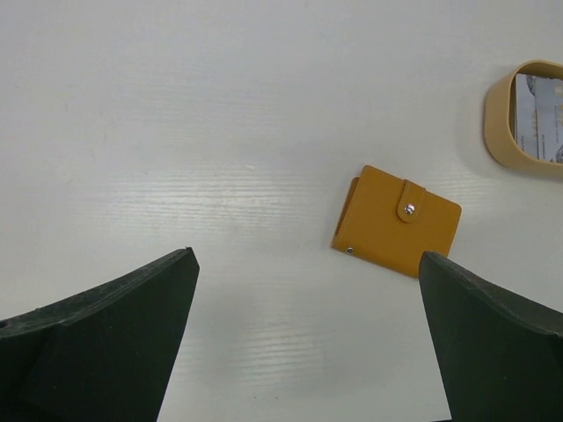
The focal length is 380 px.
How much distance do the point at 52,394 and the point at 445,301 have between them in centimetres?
10.1

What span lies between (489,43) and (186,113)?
0.321 metres

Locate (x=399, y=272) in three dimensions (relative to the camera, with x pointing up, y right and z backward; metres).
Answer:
(-0.059, 0.112, -0.350)

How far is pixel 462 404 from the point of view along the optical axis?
0.326ft

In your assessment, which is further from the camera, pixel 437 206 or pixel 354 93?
pixel 354 93

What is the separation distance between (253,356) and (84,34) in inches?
12.32

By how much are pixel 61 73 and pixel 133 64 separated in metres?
0.058

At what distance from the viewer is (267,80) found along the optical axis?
1.172ft

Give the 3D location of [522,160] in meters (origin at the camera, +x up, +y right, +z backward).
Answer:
(0.048, 0.229, -0.340)

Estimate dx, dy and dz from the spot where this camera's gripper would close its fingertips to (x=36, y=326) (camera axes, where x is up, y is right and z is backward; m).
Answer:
(-0.004, -0.058, 0.071)

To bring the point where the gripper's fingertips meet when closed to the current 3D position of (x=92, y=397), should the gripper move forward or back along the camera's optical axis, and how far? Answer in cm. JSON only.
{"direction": "back", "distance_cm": 6.2}

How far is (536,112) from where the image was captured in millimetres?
348

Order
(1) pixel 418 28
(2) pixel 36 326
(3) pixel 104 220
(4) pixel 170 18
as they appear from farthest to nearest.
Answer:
(1) pixel 418 28 → (4) pixel 170 18 → (3) pixel 104 220 → (2) pixel 36 326

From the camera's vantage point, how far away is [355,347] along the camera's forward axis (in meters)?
0.340

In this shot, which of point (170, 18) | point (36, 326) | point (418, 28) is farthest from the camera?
point (418, 28)

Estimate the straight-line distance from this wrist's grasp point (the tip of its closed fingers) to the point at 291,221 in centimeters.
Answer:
19.7

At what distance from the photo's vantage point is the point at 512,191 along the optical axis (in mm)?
371

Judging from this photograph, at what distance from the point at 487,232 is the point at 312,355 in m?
0.211

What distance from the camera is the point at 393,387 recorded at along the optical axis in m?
0.339

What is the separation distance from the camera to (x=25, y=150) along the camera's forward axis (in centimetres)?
33.2

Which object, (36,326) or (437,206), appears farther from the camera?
(437,206)

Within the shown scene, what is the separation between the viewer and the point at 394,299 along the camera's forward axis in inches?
13.68

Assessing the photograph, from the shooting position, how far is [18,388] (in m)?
0.067

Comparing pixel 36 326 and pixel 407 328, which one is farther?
pixel 407 328

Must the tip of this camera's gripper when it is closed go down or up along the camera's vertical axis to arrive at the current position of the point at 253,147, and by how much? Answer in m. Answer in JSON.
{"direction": "up", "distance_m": 0.076}

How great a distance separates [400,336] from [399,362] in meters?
0.024

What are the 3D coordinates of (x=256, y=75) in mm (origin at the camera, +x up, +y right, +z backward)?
(125, -22, -357)
